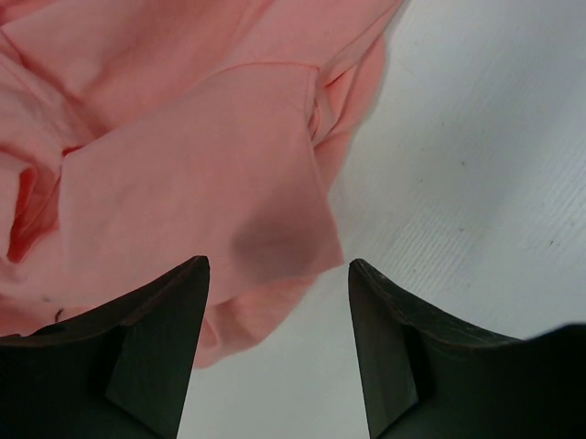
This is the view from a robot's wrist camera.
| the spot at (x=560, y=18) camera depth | 7.3 in |
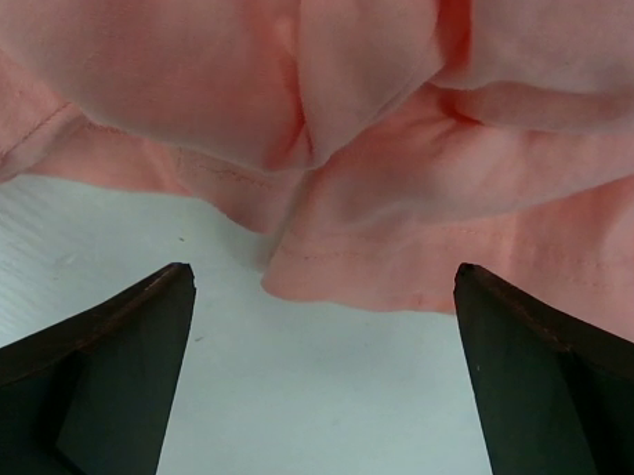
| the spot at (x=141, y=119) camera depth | 3.9 in |
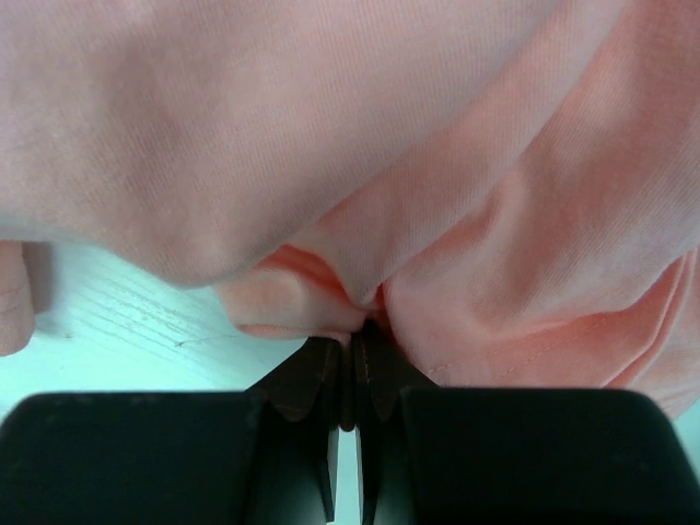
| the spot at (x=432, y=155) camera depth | 4.6 in |
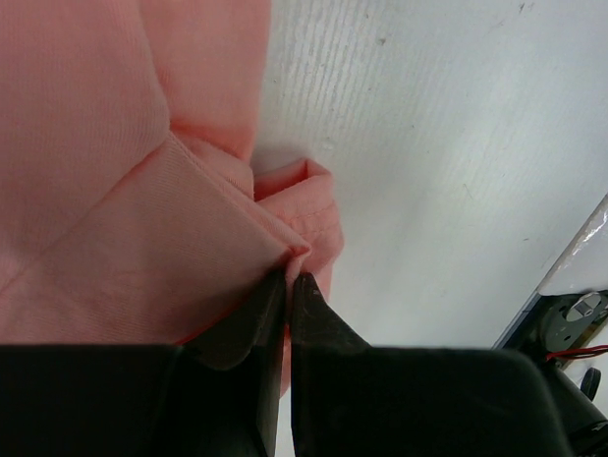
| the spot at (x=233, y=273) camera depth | 5.8 in |
